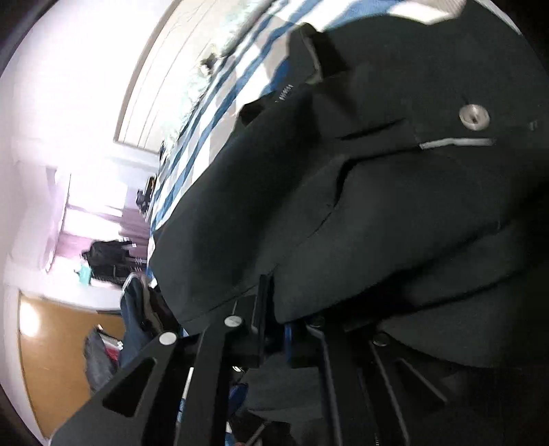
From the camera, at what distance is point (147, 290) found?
0.570 meters

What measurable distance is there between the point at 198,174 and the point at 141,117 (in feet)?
4.622

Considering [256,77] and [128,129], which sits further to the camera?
[128,129]

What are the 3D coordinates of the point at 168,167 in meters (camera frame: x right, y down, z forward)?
(-0.722, -0.421, 1.260)

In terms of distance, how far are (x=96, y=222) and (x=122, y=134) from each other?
287.1cm

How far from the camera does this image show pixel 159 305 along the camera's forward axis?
0.520 m

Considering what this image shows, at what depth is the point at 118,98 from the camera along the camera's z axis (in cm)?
114.6

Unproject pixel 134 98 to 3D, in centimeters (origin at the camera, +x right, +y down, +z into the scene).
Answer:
(-114.7, -107.4, 118.4)

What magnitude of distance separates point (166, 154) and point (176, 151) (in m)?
0.354

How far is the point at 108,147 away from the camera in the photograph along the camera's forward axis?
1.519 metres

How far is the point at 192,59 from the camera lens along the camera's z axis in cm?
106.9

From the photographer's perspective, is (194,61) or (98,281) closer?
(194,61)

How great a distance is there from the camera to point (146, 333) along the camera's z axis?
40.7 centimetres

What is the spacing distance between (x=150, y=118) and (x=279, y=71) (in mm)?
1632

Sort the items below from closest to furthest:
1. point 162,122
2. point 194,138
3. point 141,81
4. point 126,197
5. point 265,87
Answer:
point 265,87
point 194,138
point 141,81
point 162,122
point 126,197

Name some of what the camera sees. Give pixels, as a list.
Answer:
- wooden door (51, 360)
- button (474, 117)

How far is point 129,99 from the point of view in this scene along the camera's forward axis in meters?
1.168

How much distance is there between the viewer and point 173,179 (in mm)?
1015
